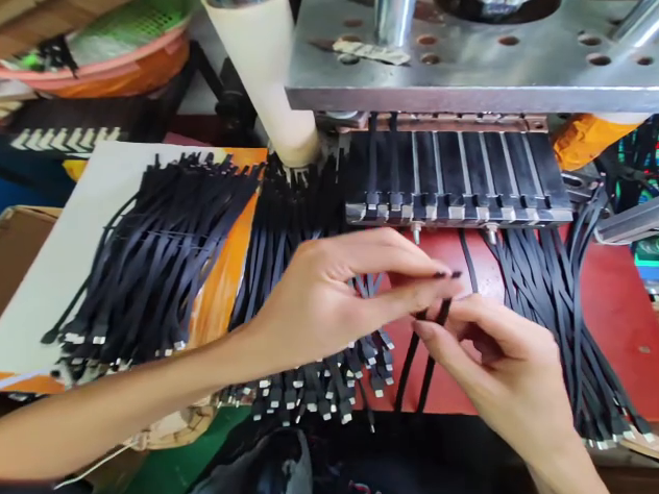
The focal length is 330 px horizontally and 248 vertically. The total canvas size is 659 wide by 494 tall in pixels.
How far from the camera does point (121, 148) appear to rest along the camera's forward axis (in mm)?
460

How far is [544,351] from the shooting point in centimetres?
20.0

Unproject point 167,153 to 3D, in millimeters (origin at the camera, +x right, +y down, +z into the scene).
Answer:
(-223, -171, 446)

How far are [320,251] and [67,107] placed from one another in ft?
2.21

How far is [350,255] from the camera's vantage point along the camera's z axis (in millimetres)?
172

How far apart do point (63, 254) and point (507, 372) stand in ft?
1.54

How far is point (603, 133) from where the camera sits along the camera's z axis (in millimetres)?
318

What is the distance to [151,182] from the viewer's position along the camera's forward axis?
0.41 meters

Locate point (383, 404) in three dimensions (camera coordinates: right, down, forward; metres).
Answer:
(0.052, 0.196, 0.329)

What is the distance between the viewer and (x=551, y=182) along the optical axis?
293 millimetres

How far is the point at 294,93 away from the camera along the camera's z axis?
7.26 inches

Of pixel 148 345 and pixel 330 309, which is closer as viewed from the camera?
pixel 330 309

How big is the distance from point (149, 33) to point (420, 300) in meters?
0.66

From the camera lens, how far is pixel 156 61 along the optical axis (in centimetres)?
51.5

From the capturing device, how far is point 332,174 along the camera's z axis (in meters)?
0.42

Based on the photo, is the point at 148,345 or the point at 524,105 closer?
the point at 524,105

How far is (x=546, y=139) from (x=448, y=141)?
0.10 meters

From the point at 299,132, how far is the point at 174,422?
100.6 cm

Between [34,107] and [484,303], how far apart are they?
2.609ft

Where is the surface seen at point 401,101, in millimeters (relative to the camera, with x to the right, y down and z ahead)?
(44, -118, 187)
